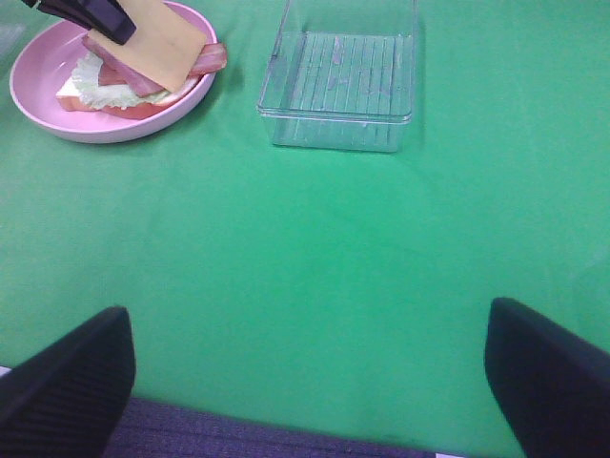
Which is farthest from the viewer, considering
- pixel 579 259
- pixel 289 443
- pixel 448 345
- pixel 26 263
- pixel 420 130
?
pixel 420 130

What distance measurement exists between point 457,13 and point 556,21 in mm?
100

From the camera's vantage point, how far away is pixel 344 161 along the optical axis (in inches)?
16.28

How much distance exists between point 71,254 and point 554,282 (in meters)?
0.361

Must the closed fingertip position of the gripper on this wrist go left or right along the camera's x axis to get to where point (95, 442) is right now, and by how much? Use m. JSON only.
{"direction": "left", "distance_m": 0.044}

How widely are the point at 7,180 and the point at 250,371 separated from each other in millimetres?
285

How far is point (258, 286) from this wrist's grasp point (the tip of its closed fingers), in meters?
0.235

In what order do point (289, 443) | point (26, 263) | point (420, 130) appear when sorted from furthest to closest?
point (420, 130), point (26, 263), point (289, 443)

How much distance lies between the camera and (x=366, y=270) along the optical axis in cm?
35.3

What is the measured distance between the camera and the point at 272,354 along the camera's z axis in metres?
0.323

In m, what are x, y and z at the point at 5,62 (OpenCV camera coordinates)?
(-0.328, -0.163, 0.526)

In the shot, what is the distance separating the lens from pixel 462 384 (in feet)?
0.998

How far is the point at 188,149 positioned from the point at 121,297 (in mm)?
147

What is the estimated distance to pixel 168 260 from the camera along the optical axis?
370mm

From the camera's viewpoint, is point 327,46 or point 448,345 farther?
point 327,46

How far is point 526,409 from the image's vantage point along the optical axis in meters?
0.103

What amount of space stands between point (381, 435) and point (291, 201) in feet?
0.609

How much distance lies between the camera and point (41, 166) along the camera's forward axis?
0.433 m

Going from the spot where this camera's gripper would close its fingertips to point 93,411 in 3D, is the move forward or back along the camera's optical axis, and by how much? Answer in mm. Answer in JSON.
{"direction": "back", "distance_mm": 22}

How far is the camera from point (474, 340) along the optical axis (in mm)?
319

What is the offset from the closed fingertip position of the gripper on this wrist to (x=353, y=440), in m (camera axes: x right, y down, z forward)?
(0.029, 0.107, 0.171)

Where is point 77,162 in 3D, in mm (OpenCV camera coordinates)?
(-205, -45, 433)

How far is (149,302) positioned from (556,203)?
319mm

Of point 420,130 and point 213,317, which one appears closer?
point 213,317

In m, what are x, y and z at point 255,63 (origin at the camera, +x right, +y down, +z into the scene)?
(-0.051, -0.154, 0.495)

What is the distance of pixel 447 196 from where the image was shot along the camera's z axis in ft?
1.267

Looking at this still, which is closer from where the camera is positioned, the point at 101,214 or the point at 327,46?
the point at 101,214
